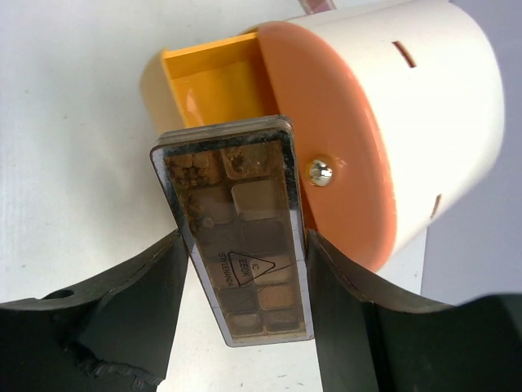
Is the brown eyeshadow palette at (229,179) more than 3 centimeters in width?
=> yes
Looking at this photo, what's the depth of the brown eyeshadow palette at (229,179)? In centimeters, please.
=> It's about 11.9 centimeters away.
